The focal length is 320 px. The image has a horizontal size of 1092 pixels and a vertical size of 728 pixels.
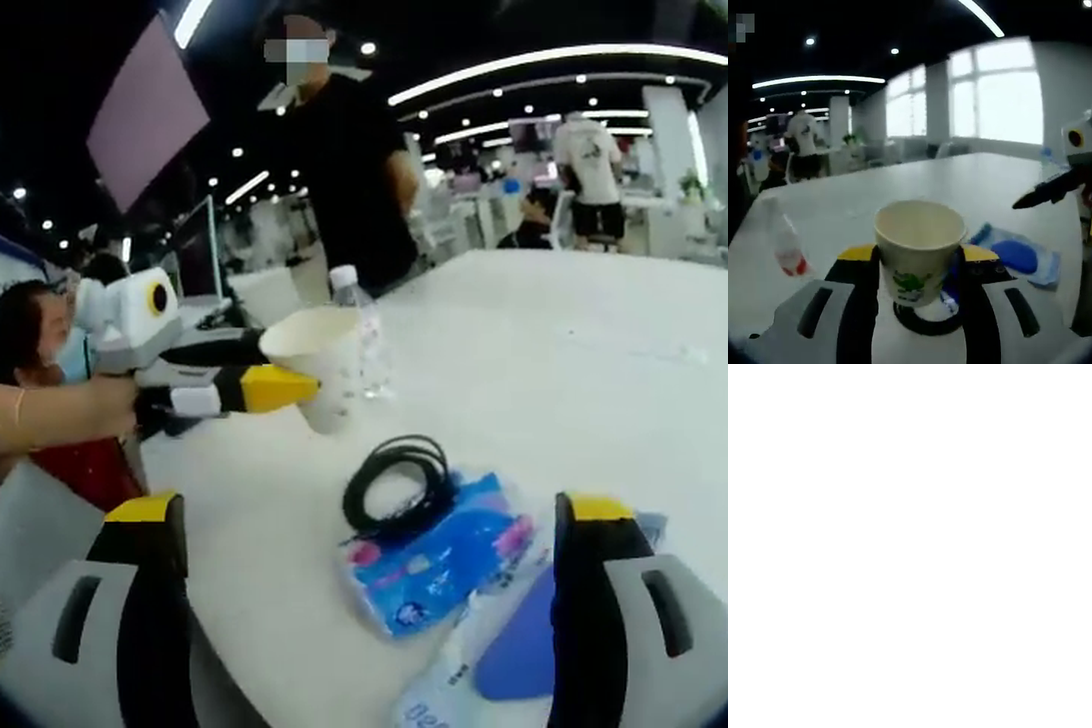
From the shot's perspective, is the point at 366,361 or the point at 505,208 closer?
the point at 366,361

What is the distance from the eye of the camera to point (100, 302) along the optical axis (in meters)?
0.165

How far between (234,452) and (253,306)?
179.4 centimetres

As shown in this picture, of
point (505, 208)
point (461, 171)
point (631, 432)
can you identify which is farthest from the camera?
point (505, 208)

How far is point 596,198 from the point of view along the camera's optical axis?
1690 mm

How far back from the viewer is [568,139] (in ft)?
5.333

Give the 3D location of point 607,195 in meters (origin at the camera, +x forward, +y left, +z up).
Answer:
(1.620, -1.805, 1.245)

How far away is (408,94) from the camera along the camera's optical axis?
3.311 m

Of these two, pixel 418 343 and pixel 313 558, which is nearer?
pixel 313 558

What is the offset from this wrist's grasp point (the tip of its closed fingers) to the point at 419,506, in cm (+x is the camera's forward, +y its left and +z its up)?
(10.9, -3.2, -6.2)

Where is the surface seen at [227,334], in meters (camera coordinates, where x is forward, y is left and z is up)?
(0.259, 0.118, 0.025)

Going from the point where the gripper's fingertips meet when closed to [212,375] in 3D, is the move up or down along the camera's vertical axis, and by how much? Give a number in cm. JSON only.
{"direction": "up", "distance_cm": 4.5}

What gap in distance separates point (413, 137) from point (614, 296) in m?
5.791

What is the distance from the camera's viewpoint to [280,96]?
2.366 m

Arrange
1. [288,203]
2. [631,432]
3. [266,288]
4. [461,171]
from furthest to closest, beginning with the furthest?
1. [288,203]
2. [461,171]
3. [266,288]
4. [631,432]

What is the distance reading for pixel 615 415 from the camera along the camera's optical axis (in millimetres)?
265

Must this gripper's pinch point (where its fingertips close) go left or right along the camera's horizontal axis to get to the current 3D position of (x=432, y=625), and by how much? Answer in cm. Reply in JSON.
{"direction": "right", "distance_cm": 3.5}

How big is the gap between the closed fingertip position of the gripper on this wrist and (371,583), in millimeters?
108

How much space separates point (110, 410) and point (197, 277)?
1.988ft

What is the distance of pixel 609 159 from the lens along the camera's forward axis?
1.475 metres

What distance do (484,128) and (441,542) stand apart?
19.668ft

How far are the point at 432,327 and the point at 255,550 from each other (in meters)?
0.478

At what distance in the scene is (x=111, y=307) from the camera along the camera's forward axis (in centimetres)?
17.1

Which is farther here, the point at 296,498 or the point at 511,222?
the point at 511,222

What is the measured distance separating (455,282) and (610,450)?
2.085ft

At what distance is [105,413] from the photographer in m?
0.195

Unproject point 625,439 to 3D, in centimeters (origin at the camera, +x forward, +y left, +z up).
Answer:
(23.5, -26.0, -7.6)
